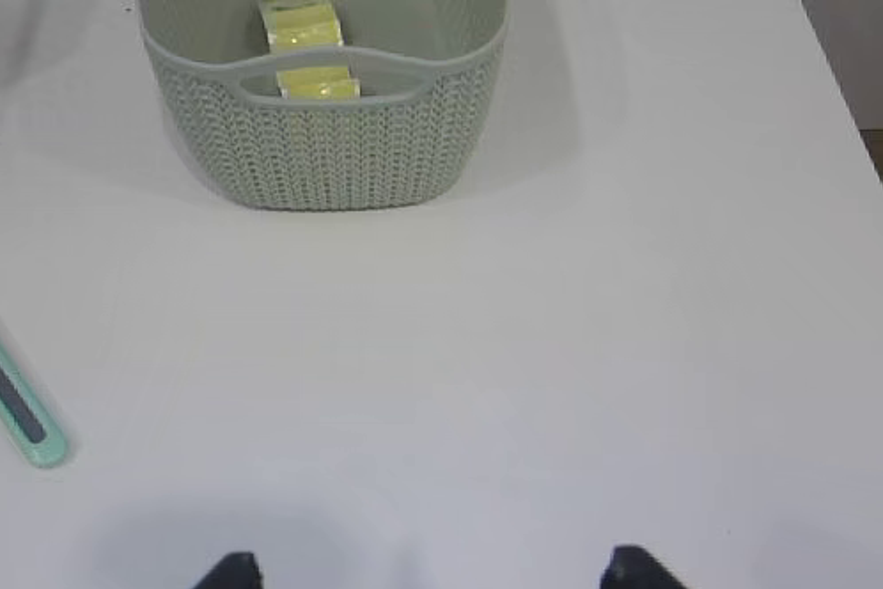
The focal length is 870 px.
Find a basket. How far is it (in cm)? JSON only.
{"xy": [390, 146], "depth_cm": 37.1}
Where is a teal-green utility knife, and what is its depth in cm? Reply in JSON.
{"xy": [29, 421], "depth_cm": 34.2}
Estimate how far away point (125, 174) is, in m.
0.423
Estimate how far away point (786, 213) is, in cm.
42.9
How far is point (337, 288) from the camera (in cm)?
39.3
